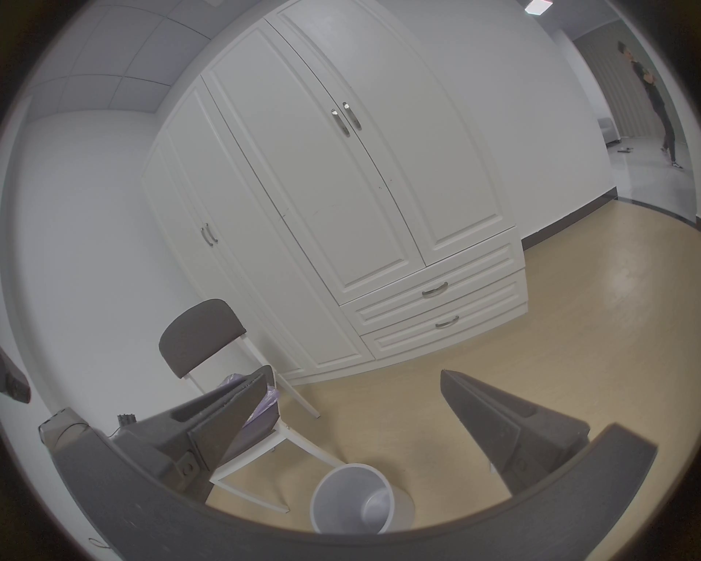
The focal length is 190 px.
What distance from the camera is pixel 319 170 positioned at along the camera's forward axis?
608 mm

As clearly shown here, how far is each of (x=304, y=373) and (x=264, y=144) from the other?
120.8cm

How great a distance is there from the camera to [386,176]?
1.928 feet

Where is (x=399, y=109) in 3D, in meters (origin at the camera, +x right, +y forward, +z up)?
(0.160, 0.481, 0.566)

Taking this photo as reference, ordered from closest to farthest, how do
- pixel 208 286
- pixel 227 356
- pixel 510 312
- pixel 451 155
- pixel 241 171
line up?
1. pixel 451 155
2. pixel 241 171
3. pixel 510 312
4. pixel 208 286
5. pixel 227 356

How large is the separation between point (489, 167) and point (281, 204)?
0.775 m

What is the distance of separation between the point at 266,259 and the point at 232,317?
28.7 cm

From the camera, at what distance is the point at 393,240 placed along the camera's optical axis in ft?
2.221

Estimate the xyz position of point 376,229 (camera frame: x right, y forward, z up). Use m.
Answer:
(0.093, 0.670, 0.189)

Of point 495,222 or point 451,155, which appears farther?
point 495,222

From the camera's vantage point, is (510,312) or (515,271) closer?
(515,271)

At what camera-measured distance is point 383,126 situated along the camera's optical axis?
1.688ft

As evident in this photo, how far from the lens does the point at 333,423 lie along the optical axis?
31.01 inches

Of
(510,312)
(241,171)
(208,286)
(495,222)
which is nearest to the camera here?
(495,222)

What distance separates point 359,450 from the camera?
609 mm

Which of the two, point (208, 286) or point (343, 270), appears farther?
point (208, 286)

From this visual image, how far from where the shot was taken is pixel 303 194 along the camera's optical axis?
65.4cm

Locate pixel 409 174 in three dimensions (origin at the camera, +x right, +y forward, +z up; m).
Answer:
(0.198, 0.572, 0.359)

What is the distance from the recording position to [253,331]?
1008 millimetres

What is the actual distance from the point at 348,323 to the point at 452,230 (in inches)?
23.04

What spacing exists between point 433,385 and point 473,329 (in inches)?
12.56

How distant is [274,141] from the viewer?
1.901 feet

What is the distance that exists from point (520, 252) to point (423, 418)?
29.57 inches
